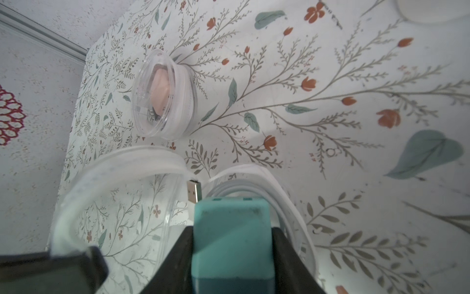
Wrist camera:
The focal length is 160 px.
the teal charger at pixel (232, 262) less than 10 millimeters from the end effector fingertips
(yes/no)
No
